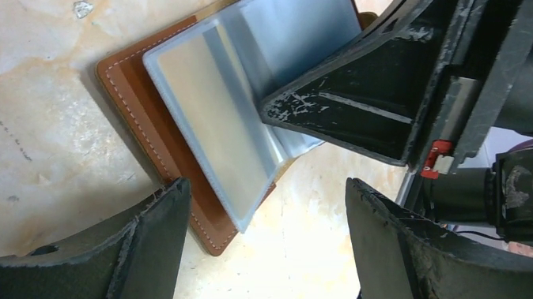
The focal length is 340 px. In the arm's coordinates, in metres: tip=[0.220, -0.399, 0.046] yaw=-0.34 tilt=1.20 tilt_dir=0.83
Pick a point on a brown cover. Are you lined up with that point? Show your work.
Brown cover: at (122, 74)
Going straight down, the gripper lands at: (232, 187)
Offset right in the image ~ -0.056 m
Offset up in the image ~ 0.043 m
Image right, in the arm's axes = (cos(yaw), sin(yaw)) = (cos(-0.34), sin(-0.34)) = (0.943, -0.333)
Image up, in the arm's axes = (-sin(yaw), cos(yaw)) = (0.333, 0.943)
Move = offset right * image right + offset up * image up = -0.056 * (0.943, -0.333) + 0.043 * (0.333, 0.943) = (-0.038, 0.059) m
Target = tip + move = (0.220, -0.399) + (-0.038, 0.059) = (0.182, -0.340) m
Length of the move = sqrt((-0.038)**2 + 0.059**2) = 0.070 m
Lined up (within 0.02 m)? 0.070 >= 0.02, so no
